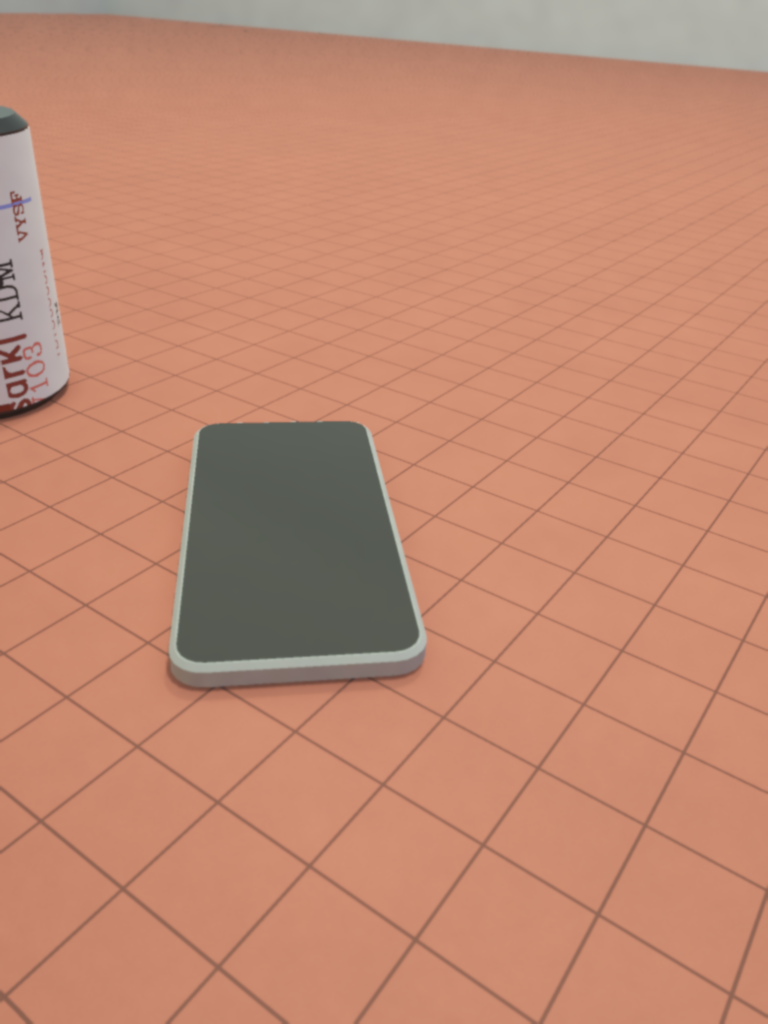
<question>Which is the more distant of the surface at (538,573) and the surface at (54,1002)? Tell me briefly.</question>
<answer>Farther: the surface at (538,573)</answer>
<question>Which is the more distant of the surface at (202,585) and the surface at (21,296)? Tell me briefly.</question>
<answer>Farther: the surface at (21,296)</answer>
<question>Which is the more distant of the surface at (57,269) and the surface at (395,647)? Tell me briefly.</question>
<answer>Farther: the surface at (57,269)</answer>
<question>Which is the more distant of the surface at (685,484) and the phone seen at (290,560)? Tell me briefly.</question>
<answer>Farther: the surface at (685,484)</answer>
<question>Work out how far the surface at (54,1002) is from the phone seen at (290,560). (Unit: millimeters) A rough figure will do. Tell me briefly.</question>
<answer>That's roughly 130 mm.</answer>
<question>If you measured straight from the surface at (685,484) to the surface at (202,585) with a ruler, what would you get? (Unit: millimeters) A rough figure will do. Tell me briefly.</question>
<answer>I get 189 mm.</answer>
